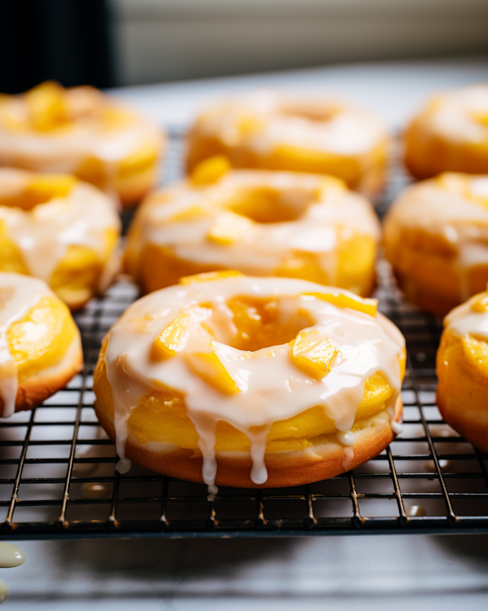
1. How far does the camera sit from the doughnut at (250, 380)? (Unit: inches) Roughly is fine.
11 in
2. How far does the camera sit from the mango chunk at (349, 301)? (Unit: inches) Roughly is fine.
12 in
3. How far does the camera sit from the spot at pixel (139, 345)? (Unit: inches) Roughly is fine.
11 in
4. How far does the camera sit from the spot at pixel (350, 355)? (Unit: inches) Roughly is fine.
11 in
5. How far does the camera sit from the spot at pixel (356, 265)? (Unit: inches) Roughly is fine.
14 in
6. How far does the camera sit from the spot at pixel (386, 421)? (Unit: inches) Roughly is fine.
11 in
